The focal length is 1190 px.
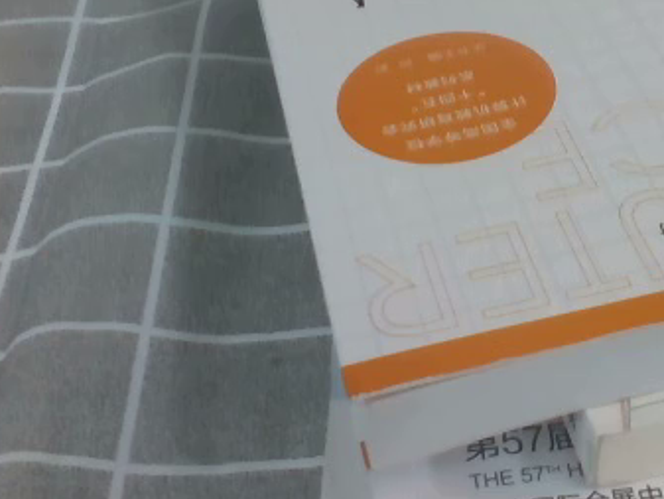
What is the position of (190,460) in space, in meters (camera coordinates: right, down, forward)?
(-0.033, 0.048, 0.280)

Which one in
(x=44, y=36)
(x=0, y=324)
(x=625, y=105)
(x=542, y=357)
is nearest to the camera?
(x=542, y=357)

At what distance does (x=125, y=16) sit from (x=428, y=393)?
0.244 m

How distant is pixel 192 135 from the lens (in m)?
0.366

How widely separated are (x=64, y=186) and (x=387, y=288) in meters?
0.154

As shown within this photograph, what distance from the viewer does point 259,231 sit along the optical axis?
331mm

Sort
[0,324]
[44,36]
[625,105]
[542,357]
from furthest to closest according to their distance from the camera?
[44,36]
[0,324]
[625,105]
[542,357]

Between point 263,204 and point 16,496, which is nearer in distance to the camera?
point 16,496

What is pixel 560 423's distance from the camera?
254 millimetres

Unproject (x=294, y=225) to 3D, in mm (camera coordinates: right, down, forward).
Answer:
(-10, -7, 332)

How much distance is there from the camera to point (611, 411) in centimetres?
23.6

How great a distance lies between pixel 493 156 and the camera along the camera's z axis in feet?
0.861

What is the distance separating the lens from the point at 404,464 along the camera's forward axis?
0.253 meters

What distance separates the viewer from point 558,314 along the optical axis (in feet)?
0.751

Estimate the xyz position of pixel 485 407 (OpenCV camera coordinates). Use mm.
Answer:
(30, 31, 233)

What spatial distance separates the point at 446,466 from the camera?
25.3 cm

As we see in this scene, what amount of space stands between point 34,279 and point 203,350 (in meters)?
0.059

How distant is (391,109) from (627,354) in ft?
0.281

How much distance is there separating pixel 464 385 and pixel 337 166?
6.5 centimetres

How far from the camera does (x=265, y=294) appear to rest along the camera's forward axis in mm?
314

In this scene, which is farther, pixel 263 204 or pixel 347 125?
pixel 263 204

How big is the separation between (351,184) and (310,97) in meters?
0.035

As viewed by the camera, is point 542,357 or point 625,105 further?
point 625,105
